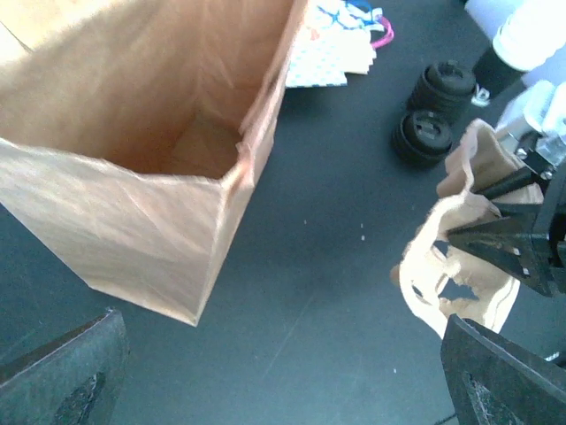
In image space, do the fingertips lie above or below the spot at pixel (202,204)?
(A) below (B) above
A
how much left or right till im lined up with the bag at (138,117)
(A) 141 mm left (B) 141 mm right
A
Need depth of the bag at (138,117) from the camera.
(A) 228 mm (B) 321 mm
B
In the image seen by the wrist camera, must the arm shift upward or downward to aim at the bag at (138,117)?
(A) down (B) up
B
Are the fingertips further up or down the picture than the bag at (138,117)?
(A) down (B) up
A
